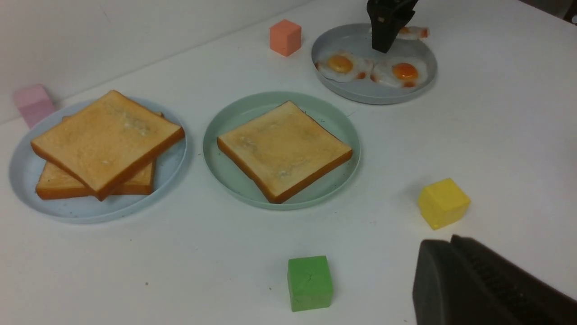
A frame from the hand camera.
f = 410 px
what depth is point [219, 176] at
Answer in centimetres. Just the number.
45.6
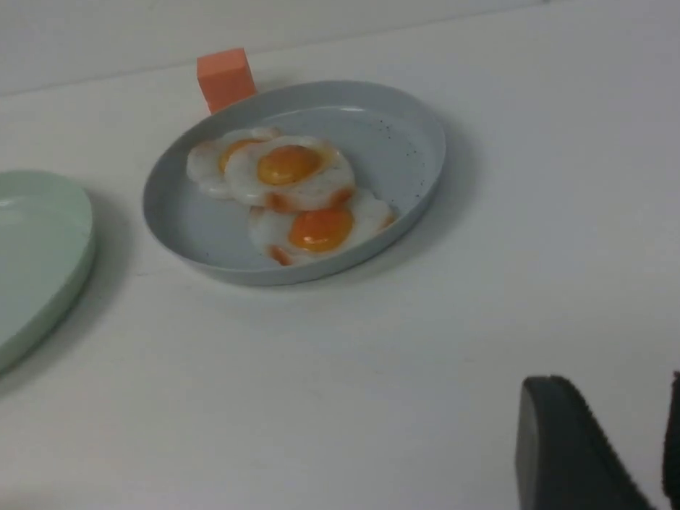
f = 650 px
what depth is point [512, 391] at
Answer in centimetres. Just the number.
27.0
